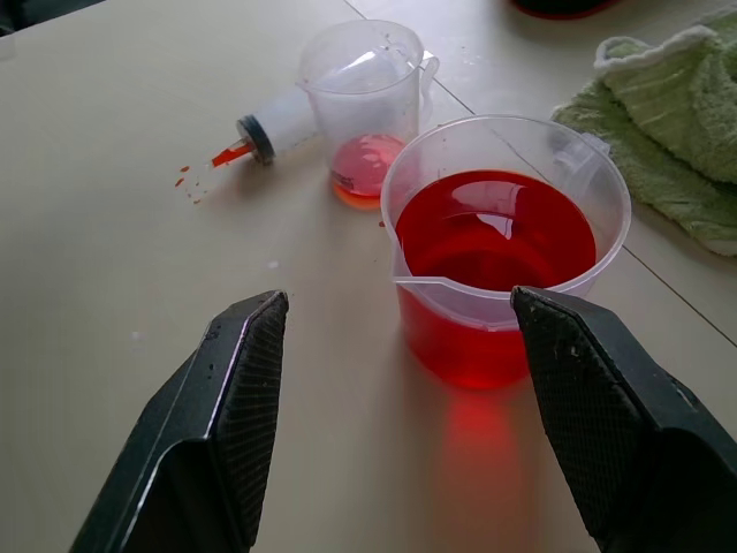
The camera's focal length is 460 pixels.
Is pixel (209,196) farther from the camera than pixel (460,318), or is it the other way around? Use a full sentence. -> Between pixel (209,196) and pixel (460,318), the one lying at greater depth is pixel (209,196).
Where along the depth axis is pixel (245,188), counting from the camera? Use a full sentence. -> Measured from the camera, pixel (245,188) is 31.8 centimeters away.
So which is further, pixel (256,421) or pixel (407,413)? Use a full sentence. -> Of pixel (256,421) and pixel (407,413), the one with the larger depth is pixel (407,413).
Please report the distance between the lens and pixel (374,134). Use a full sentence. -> Pixel (374,134) is at a depth of 27.6 centimeters.
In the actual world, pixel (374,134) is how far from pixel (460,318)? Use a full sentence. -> The Euclidean distance from pixel (374,134) to pixel (460,318) measures 14.5 centimeters.
